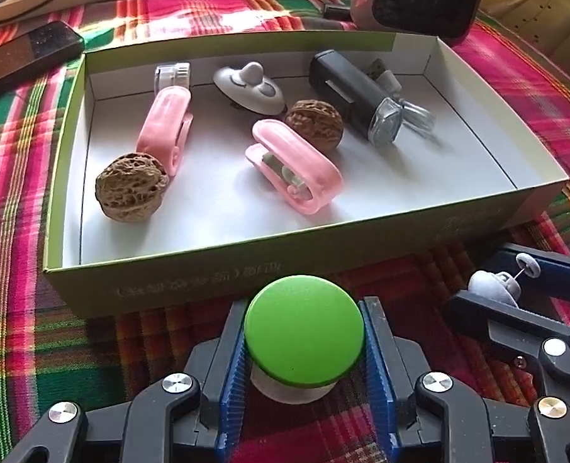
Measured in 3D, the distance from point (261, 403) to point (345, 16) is thirty-three centimetres.
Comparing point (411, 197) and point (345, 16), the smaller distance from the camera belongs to point (411, 197).
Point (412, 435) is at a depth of seven centimetres.
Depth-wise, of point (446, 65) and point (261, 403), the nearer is point (261, 403).
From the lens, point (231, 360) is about nine centimetres away.
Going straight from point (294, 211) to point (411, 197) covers six centimetres.
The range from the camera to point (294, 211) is eighteen centimetres.
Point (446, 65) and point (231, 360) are twenty-four centimetres apart.
